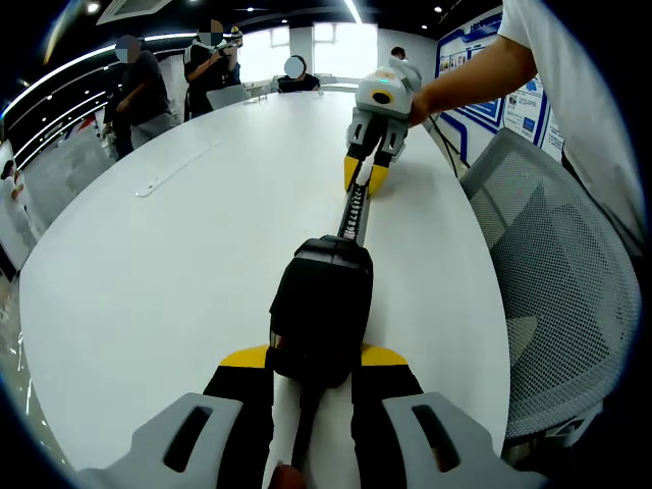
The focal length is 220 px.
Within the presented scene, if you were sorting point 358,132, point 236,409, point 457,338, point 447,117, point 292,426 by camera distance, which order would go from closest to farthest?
1. point 236,409
2. point 292,426
3. point 457,338
4. point 358,132
5. point 447,117

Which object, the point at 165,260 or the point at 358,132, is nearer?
the point at 165,260

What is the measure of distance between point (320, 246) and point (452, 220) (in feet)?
0.802

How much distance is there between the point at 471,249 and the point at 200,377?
31.1 centimetres

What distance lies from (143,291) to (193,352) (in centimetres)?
10.3

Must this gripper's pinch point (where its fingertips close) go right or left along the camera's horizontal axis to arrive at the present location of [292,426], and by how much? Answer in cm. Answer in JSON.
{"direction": "left", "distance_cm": 2.3}

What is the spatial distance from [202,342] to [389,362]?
14.3 cm

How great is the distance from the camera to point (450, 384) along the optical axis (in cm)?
11.9

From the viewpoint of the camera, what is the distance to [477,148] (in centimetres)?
184.1

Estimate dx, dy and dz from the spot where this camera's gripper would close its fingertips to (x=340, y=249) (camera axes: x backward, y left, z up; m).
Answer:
(0.015, -0.005, 0.058)

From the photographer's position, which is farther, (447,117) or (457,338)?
(447,117)

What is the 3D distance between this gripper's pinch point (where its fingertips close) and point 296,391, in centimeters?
4.6

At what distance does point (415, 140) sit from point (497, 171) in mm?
301

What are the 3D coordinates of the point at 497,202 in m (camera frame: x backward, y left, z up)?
(-0.275, -0.304, 0.079)

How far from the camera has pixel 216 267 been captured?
0.199 m

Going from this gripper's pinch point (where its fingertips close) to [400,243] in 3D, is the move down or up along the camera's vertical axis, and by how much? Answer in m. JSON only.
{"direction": "up", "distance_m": 0.063}

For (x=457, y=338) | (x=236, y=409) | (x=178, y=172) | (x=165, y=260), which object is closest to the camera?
(x=236, y=409)

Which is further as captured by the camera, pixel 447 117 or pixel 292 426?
pixel 447 117

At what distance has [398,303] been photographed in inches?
6.87

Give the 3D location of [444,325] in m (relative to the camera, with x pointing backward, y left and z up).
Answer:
(-0.156, -0.106, -0.067)

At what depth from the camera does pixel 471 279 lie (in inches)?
7.46

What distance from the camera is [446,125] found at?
254.7 centimetres

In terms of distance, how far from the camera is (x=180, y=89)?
10.000ft

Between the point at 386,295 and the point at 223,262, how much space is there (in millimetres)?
161

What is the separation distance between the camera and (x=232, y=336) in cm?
15.0

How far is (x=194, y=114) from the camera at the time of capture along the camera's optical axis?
1061mm

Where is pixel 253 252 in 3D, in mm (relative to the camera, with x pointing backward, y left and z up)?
(-214, 71, -4)
